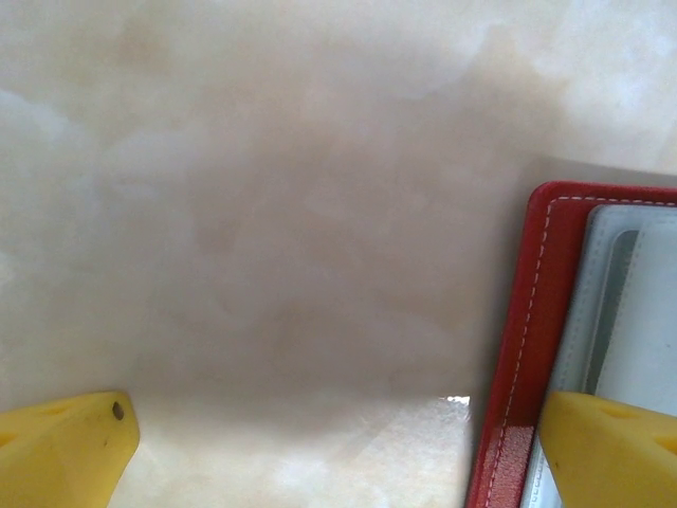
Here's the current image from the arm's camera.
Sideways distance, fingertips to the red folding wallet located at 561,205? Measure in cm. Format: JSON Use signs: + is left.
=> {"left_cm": -4.6}
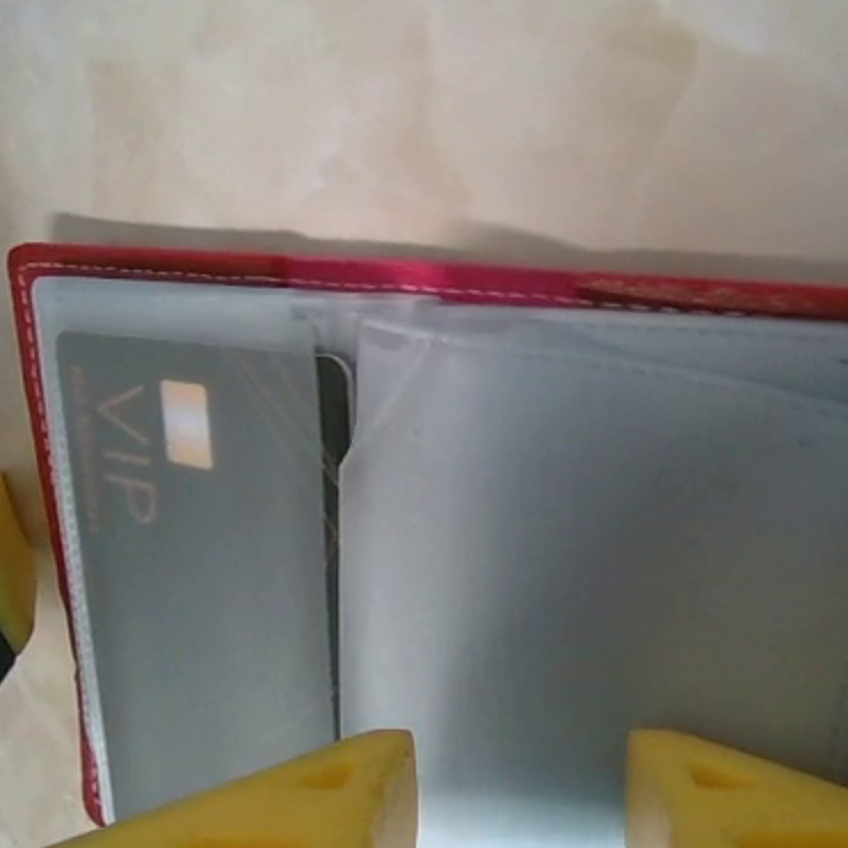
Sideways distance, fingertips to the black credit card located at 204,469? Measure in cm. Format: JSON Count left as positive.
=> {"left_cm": 4.4}
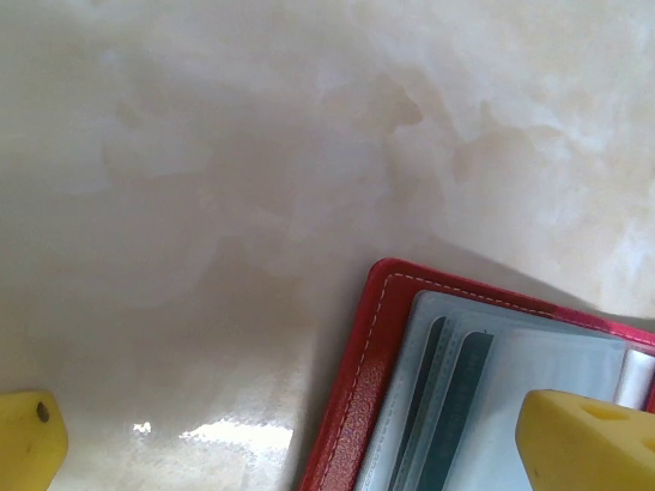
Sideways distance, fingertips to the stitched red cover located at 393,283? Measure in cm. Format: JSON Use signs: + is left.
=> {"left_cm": -2.4}
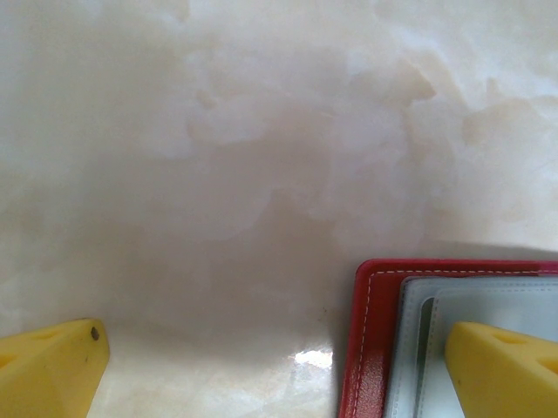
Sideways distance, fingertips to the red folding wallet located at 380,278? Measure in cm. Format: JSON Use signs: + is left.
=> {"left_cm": -3.0}
